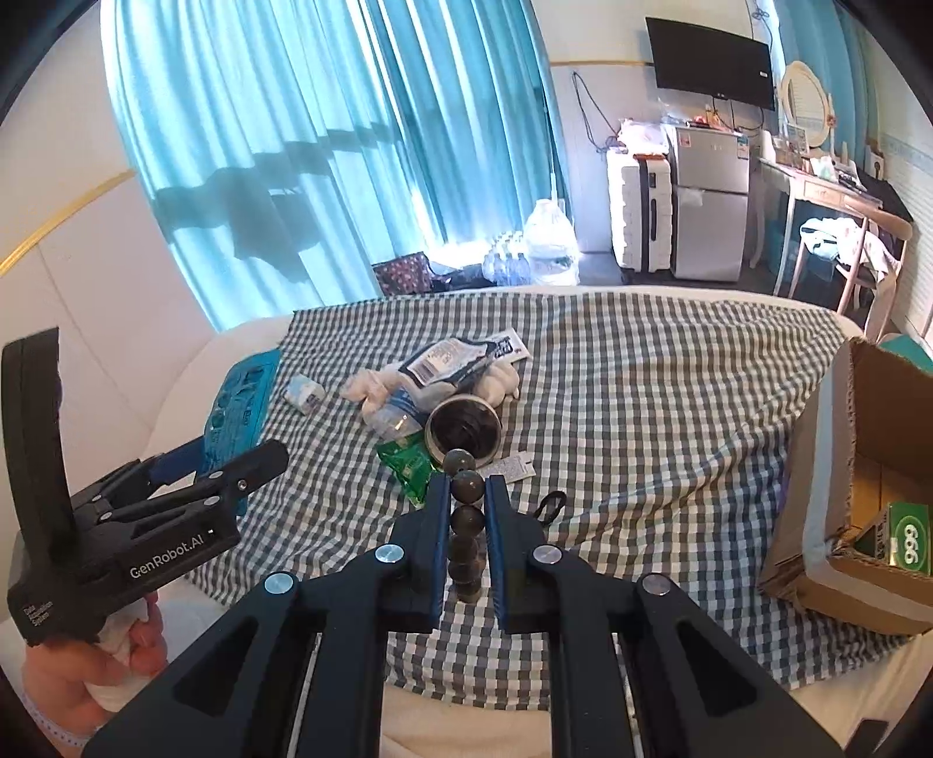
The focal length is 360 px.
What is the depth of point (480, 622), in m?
0.28
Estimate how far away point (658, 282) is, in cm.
155.4
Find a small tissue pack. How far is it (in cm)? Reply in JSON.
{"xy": [304, 394], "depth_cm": 52.7}
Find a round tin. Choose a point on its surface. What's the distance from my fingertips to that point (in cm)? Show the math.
Where the fingertips would meet: pixel (469, 491), depth ≈ 12.9 cm
Round tin: pixel (464, 432), depth ≈ 39.2 cm
Ahead = object depth − fingertip depth = 39.2 − 12.9 = 26.3 cm
Right of the fingertips ≈ -0.4 cm
Down from the fingertips ≈ 0.8 cm
Total distance = √(ahead² + right² + down²) = √(26.3² + (-0.4)² + 0.8²) = 26.3 cm
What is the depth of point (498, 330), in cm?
53.1
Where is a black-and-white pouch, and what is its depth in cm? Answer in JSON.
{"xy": [461, 356], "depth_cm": 45.3}
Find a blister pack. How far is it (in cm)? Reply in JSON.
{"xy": [239, 403], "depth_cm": 17.7}
